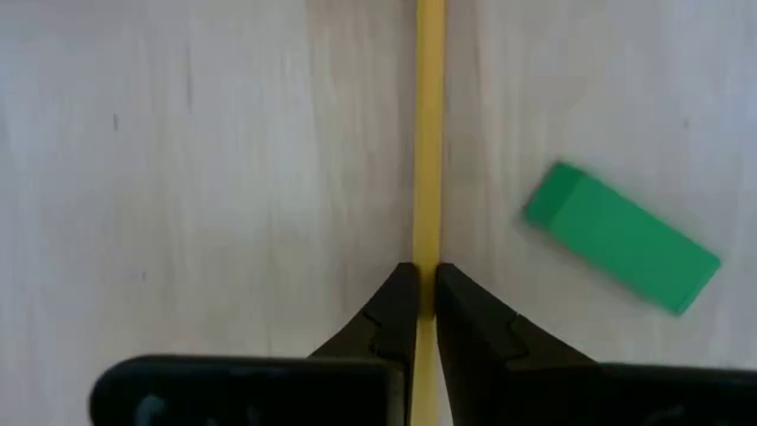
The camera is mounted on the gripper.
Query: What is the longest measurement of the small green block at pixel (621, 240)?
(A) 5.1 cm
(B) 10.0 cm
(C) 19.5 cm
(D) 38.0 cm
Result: (A)
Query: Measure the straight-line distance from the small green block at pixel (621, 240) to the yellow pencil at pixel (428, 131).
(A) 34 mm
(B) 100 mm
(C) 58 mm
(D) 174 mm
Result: (C)
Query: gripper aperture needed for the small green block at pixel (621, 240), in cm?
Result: 1.9 cm
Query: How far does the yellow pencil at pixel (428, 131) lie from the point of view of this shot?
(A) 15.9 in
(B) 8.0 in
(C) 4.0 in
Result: (C)
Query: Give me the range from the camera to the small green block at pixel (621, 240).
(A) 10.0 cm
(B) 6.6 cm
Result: (A)
